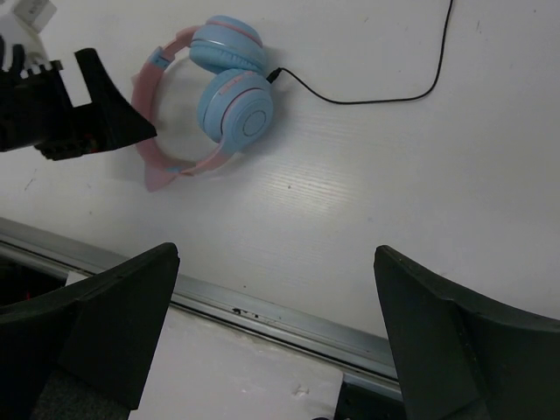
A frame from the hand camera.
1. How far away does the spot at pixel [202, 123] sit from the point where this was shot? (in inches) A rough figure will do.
It's 15 inches away.
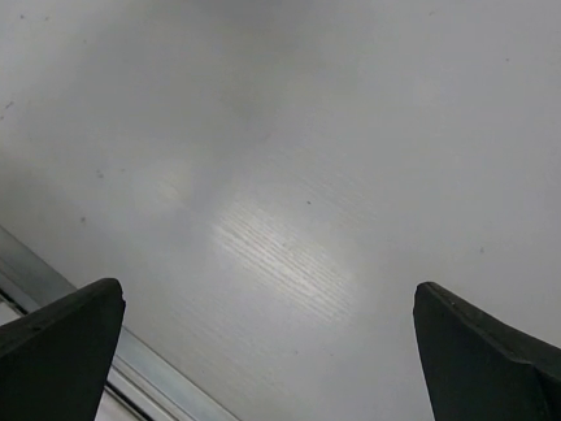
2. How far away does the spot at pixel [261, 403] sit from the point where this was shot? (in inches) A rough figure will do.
It's 14 inches away.
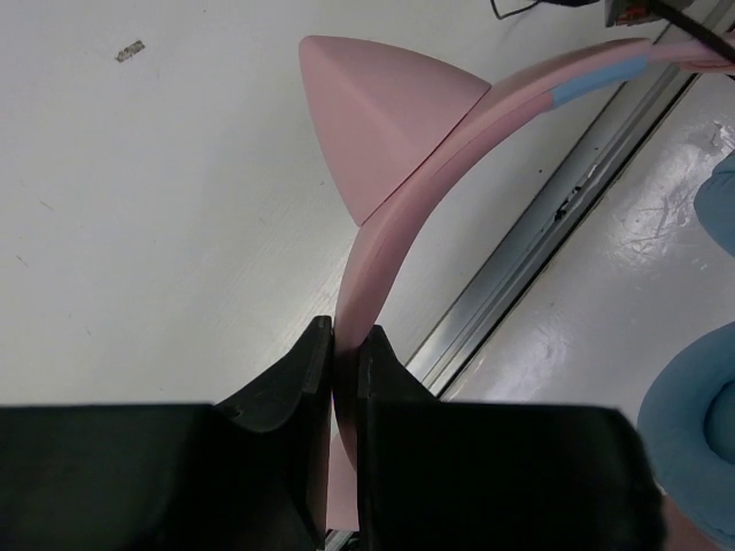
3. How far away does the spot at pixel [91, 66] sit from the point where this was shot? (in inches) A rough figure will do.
It's 17 inches away.
